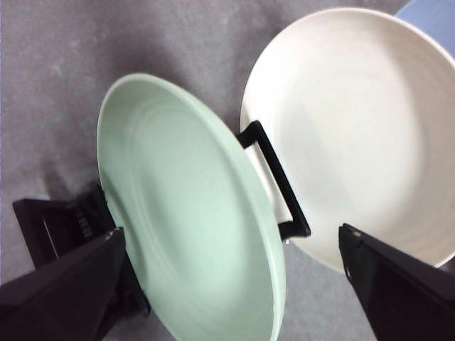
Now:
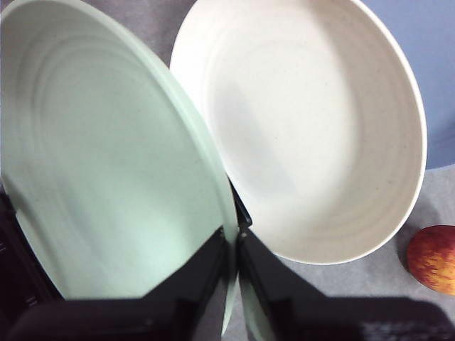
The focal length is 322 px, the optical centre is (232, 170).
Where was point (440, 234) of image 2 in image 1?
out of view
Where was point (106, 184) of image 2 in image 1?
[198, 183]
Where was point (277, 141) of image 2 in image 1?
[340, 160]
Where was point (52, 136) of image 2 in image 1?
[156, 140]
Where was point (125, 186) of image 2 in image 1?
[214, 185]
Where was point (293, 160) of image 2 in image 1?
[354, 179]
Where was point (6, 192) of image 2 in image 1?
[102, 184]
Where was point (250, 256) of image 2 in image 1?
on the gripper
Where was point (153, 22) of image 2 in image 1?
[229, 48]
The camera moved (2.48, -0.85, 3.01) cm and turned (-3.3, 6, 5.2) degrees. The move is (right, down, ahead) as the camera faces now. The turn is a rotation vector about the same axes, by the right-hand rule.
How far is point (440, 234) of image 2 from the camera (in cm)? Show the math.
Match in image 1: out of view, so can't triangulate
Estimated depth ≈ 32.4 cm
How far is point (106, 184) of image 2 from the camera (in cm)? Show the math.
Match in image 1: (198, 183)
Lens distortion: small
Without the rotation = (198, 183) rotated by (3.3, -6, -5.2) degrees = (164, 169)
Parallax in x = 164 − 106 = 58 px
Pixels from centre = 164 − 232 = -68 px
Depth = (focal length × move right − pixels from centre × move ahead) ÷ parallax = (322 × 2.48 − (-68) × 3.01) ÷ 58 = (798.56 − (-204.68)) ÷ 58 = 1003.24 ÷ 58 = 17.3 cm
